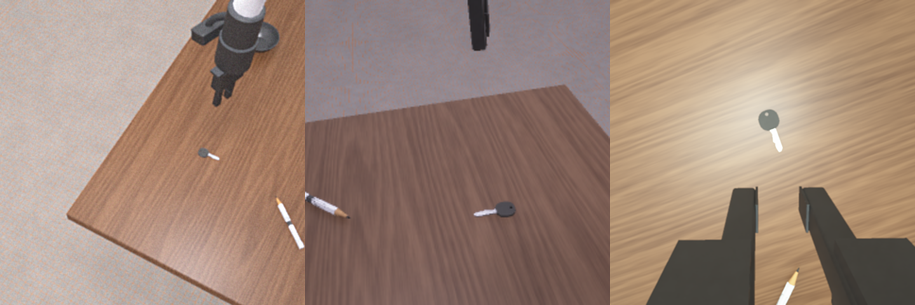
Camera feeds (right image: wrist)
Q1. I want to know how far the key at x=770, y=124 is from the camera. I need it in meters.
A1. ~0.363m

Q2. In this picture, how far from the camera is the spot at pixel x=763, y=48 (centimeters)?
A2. ~35.2cm

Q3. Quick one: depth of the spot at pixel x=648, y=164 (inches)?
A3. ~14.8in

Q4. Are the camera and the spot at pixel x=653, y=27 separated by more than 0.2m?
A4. Yes

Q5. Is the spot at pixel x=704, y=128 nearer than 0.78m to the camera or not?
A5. Yes

